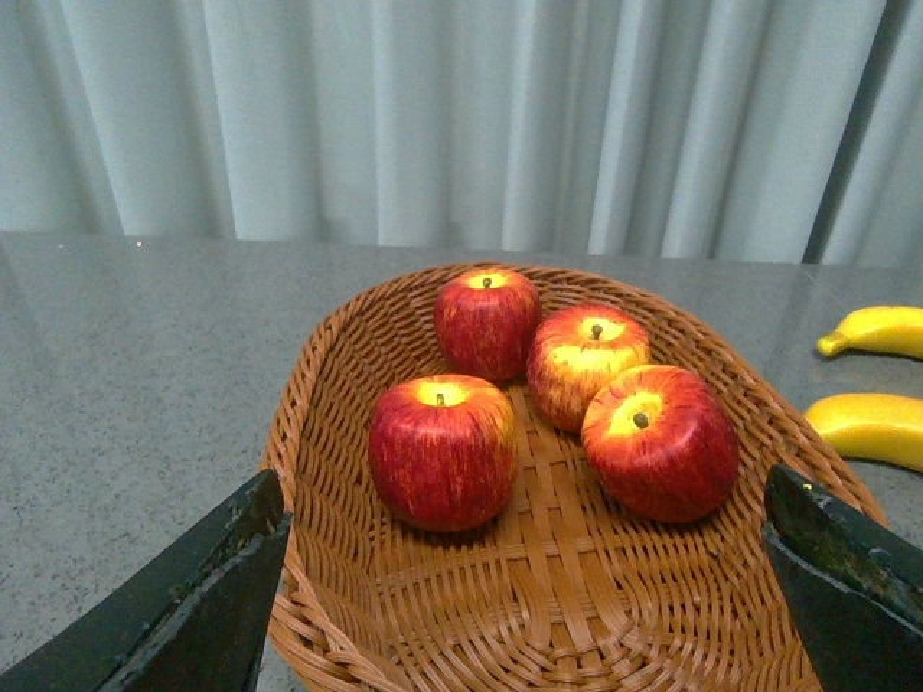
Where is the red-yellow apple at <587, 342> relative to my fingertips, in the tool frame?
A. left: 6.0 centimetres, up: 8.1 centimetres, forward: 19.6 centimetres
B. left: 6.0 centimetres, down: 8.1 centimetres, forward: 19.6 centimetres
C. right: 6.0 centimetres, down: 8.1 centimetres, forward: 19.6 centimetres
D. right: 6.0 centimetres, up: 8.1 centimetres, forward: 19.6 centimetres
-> C
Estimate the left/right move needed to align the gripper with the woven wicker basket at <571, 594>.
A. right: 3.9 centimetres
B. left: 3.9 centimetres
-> A
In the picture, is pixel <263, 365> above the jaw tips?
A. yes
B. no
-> A
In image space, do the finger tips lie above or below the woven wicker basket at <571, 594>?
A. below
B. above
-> B
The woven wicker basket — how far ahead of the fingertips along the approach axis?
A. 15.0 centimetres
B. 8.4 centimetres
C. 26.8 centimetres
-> B
